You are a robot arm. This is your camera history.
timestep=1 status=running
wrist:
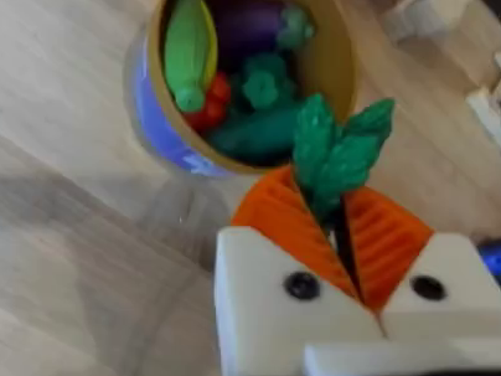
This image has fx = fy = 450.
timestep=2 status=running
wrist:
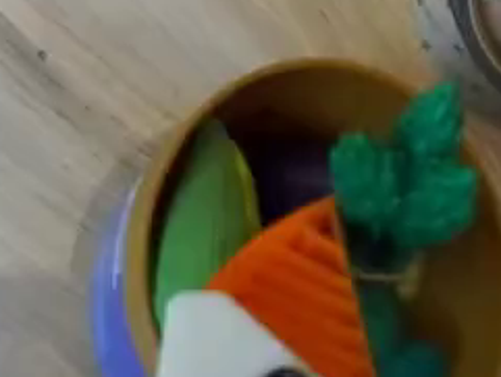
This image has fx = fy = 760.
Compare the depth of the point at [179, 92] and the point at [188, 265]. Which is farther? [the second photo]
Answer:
The point at [179, 92]
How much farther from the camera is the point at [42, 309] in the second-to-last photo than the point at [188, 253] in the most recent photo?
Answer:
6.5 cm
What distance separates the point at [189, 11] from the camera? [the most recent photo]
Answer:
36.8 cm
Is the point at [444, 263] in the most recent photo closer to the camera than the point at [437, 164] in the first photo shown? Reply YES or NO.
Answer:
YES
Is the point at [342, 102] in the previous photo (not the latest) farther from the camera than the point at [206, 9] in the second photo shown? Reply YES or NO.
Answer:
NO
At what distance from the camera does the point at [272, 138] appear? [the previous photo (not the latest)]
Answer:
30.7 cm
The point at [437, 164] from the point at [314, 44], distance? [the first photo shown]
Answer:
22.6 cm
